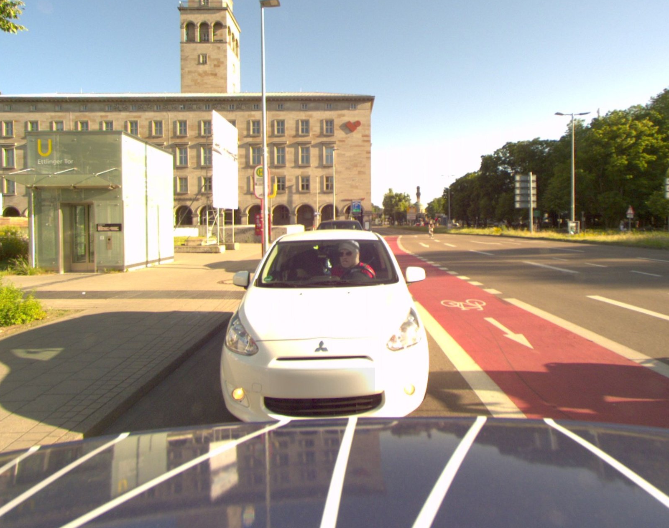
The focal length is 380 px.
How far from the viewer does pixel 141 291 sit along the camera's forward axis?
365 inches

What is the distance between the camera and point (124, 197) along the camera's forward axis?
457 inches

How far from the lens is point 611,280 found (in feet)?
30.8

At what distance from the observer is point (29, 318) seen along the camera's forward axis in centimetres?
612

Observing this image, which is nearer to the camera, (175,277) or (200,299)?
(200,299)

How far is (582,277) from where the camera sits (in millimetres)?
10023

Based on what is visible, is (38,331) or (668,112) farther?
(668,112)

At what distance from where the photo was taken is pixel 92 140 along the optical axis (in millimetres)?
11326

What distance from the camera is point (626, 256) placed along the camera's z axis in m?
14.0

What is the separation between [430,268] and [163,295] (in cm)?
837

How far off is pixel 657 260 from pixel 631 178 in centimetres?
5403

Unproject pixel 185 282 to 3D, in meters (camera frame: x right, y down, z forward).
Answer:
(-3.99, 0.44, 10.59)

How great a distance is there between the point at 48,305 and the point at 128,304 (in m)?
1.50

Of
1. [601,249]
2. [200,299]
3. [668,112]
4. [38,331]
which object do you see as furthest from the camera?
[668,112]

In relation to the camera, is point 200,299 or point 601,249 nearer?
point 200,299

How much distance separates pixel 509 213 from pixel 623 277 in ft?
222

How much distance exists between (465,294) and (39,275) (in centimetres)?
1205

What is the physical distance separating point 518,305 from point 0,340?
832 cm

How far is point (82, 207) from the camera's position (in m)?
12.0

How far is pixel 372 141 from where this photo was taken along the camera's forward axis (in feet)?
178

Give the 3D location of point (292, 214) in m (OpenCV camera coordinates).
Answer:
(-5.93, -7.38, 55.89)

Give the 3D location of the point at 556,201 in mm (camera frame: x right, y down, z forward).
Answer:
(32261, -9083, 52783)

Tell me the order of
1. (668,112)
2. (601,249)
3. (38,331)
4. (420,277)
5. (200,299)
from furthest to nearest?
(668,112), (601,249), (420,277), (200,299), (38,331)
